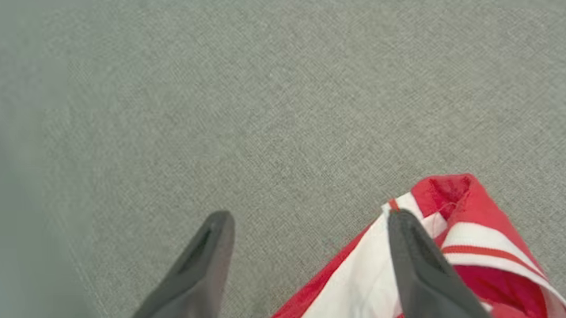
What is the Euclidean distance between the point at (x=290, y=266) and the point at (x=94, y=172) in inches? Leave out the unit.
5.9

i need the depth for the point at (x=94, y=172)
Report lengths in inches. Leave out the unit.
10.3

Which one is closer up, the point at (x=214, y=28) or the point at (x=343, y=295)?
point at (x=343, y=295)

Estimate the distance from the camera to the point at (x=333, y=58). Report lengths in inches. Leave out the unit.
10.4

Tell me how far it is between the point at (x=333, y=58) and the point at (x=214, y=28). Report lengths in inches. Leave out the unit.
3.6

